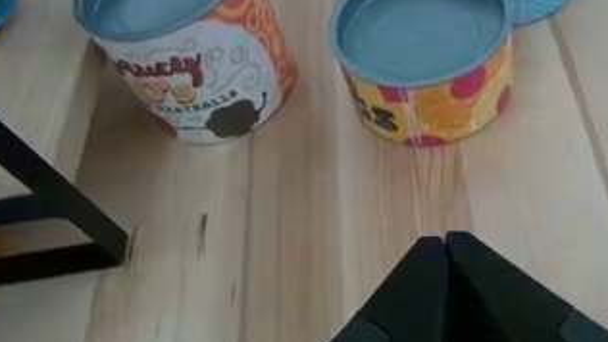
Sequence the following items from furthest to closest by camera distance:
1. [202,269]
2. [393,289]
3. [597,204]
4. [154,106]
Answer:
[154,106] → [202,269] → [597,204] → [393,289]

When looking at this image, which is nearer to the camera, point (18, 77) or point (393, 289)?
point (393, 289)

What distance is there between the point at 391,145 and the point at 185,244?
0.081 m

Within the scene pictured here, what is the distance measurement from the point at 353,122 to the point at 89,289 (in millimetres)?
111

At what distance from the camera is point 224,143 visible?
25.1 cm

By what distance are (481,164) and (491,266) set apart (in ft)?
0.416

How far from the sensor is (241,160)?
24.3 cm

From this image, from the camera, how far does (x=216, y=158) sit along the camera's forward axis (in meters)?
0.247

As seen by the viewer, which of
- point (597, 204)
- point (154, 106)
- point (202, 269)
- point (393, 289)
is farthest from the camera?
point (154, 106)

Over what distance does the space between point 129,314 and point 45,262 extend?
0.041 m

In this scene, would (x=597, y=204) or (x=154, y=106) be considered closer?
(x=597, y=204)

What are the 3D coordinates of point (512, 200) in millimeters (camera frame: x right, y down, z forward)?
(69, 10, 199)

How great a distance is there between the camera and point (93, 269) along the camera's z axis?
0.232m

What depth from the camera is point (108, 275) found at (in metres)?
0.230

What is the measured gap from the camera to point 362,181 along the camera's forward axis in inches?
8.70

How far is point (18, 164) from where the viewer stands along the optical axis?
0.609ft

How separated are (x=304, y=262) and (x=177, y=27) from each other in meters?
0.086

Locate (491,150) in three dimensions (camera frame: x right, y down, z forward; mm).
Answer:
(66, -7, 212)

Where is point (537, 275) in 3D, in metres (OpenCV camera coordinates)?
(0.071, 0.032, 0.183)

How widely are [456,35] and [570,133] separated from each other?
0.171ft

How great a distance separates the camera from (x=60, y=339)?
0.221 meters

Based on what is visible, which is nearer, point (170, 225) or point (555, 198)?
point (555, 198)

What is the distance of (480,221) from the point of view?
19.8 cm
